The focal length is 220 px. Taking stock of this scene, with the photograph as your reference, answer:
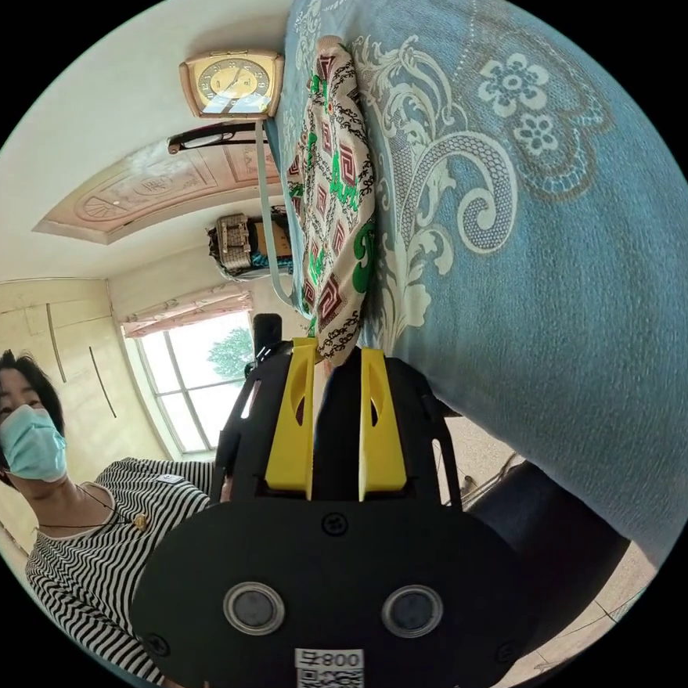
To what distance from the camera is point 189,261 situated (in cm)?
236.4

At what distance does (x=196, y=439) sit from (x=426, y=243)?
4.620 m

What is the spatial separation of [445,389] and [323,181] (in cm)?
32.8

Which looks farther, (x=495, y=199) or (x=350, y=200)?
(x=350, y=200)

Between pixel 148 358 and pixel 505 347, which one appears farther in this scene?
pixel 148 358

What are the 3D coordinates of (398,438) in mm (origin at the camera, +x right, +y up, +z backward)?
(20, -33, -72)

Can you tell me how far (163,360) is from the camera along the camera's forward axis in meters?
2.779

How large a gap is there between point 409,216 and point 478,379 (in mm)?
124

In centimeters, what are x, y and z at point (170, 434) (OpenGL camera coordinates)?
(-323.8, -166.5, -308.3)

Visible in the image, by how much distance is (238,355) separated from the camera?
3.070 meters

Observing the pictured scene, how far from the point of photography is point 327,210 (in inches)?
11.74

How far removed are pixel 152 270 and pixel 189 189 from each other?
1.758 metres

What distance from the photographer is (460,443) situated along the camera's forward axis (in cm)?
92.1

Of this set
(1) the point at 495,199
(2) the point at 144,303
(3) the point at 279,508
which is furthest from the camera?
(2) the point at 144,303

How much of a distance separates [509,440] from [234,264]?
7.802 ft

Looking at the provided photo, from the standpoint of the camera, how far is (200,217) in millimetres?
1624

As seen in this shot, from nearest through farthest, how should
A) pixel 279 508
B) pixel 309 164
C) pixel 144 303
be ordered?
pixel 279 508 → pixel 309 164 → pixel 144 303

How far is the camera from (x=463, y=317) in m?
0.115

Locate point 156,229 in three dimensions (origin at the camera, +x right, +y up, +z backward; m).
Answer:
(-1.807, 1.139, -1.480)

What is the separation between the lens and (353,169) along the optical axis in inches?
7.22

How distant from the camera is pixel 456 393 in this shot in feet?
0.413

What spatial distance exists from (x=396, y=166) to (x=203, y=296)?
3.064 meters
